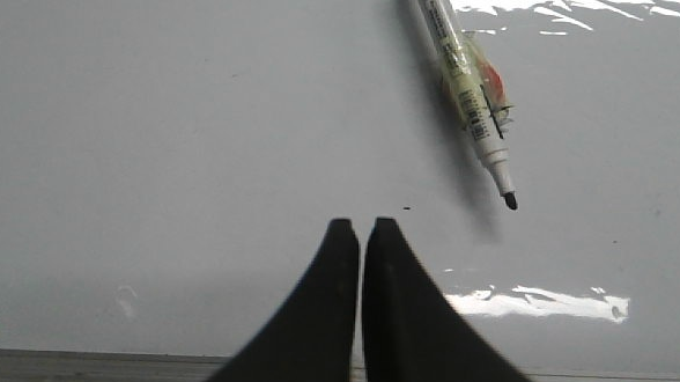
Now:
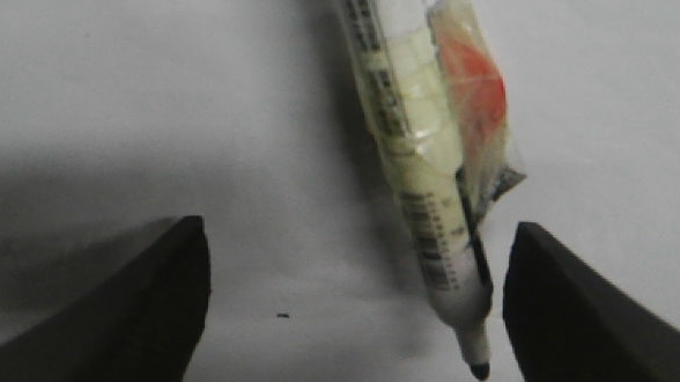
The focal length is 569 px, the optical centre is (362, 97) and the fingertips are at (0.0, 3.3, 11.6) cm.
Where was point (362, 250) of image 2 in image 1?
[447, 170]
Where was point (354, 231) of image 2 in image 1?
[443, 160]
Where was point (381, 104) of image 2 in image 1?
[448, 57]
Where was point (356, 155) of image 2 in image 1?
[442, 118]
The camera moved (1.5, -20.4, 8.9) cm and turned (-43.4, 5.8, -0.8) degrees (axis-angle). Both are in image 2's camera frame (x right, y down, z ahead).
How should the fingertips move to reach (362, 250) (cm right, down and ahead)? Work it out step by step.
Same point in image 1: (447, 170)
Lens distortion: small
Without the rotation = (447, 170) rotated by (43.4, -5.8, 0.8) degrees = (400, -315)
Disparity in y = -315 − 250 = -565 px
Pixels from centre = -315 − 97 = -412 px
Depth = (focal length × move down − pixels from centre × move ahead) / disparity = (569 × (-20.4) − (-412) × 8.9) / (-565) = (-11607.6 − (-3666.8)) / (-565) = -7940.8 / (-565) = 14.1 cm
Right of the camera = (x − centre x) × depth / focal length = (362 − 362) × 14.1 / 569 = 0.0 cm
Down from the camera = (y − centre y) × depth / focal length = (250 − 97) × 14.1 / 569 = 3.8 cm
Offset = (right, down, depth) − fingertips = (0.0, 3.8, 14.1) − (0.0, 3.3, 11.6) = (0.0, 0.5, 2.5) cm
Between the fingers? no
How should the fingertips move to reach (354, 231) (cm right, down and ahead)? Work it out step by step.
Same point in image 1: (443, 160)
Lens distortion: small
Without the rotation = (443, 160) rotated by (43.4, -5.8, 0.8) degrees = (397, -330)
Disparity in y = -330 − 231 = -561 px
Pixels from centre = -330 − 97 = -427 px
Depth = (focal length × move down − pixels from centre × move ahead) / disparity = (569 × (-20.4) − (-427) × 8.9) / (-561) = (-11607.6 − (-3800.3)) / (-561) = -7807.3 / (-561) = 13.9 cm
Right of the camera = (x − centre x) × depth / focal length = (354 − 362) × 13.9 / 569 = -0.2 cm
Down from the camera = (y − centre y) × depth / focal length = (231 − 97) × 13.9 / 569 = 3.3 cm
Offset = (right, down, depth) − fingertips = (-0.2, 3.3, 13.9) − (0.0, 3.3, 11.6) = (-0.2, 0.0, 2.3) cm
Between the fingers? no
